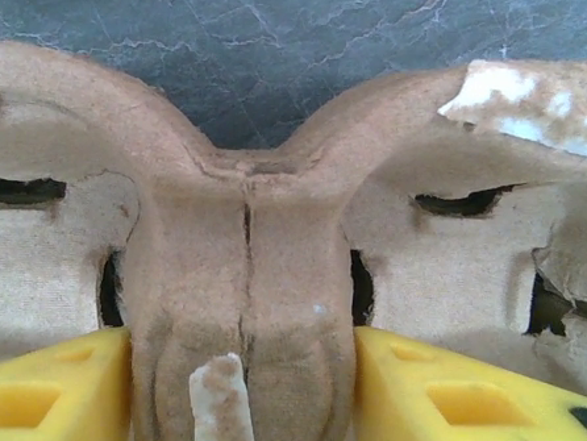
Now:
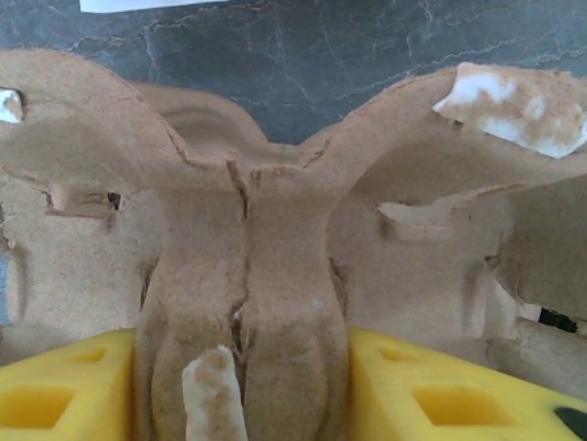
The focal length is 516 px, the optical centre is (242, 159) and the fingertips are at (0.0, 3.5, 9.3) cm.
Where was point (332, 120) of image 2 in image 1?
[314, 70]
